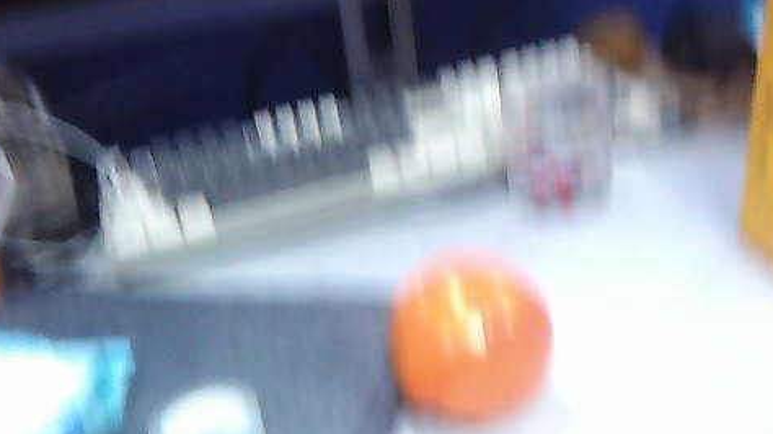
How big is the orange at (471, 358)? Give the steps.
True size ≈ 7.2 cm
Edge pixels: (471, 258), (471, 420)
Size in the image = 420 - 258 = 162 px
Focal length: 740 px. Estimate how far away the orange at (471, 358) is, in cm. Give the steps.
Distance = focal length * true size / size in the image = 740 * 7.2 / 162 = 32.9 cm
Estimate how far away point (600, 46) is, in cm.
68.7
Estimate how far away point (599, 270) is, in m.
0.451
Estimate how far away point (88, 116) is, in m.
0.625
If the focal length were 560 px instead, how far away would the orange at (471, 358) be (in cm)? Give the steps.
Distance = focal length * true size / size in the image = 560 * 7.2 / 162 = 24.9 cm
